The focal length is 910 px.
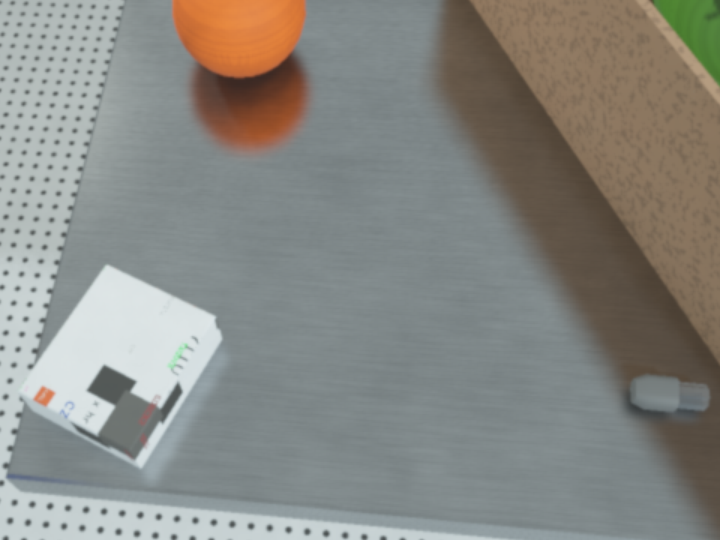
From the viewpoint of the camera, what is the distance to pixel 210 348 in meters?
0.479

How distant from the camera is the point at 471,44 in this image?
0.596 m

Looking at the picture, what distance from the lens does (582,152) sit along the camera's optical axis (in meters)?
0.547

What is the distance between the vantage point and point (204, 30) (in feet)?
1.731

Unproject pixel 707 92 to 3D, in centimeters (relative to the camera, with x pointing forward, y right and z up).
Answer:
(42.6, 15.3, 7.8)

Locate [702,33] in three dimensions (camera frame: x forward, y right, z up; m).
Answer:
(0.592, 0.210, 0.145)

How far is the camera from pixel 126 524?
104.7cm

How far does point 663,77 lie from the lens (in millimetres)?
451

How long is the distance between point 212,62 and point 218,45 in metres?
0.015

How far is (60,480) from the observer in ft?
1.476

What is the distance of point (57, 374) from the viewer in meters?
0.447
